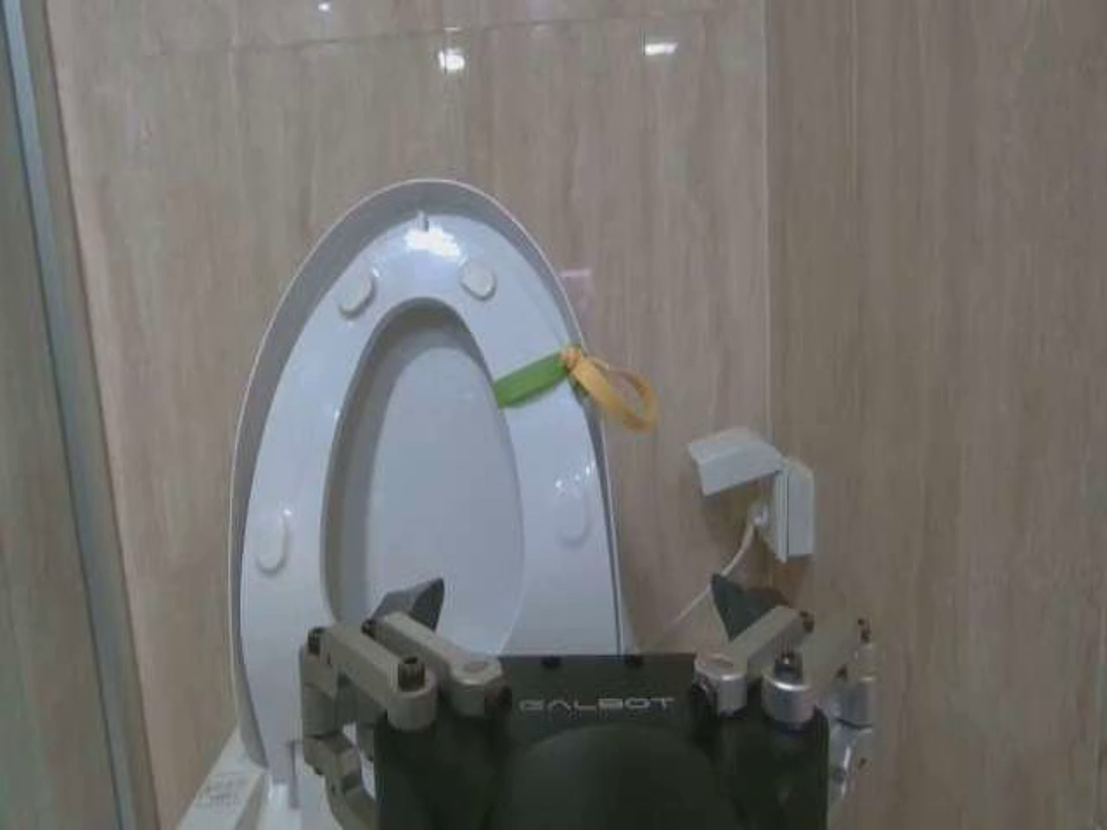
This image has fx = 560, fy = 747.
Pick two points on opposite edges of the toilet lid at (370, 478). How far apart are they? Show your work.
True span: about 37.1 cm
Edge pixels: (233, 491), (603, 457)
Apparent span = sqrt((603 - 233)^2 + (491 - 457)^2) = 372 px
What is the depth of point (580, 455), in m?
0.553
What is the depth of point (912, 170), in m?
0.540
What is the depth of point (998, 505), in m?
0.452
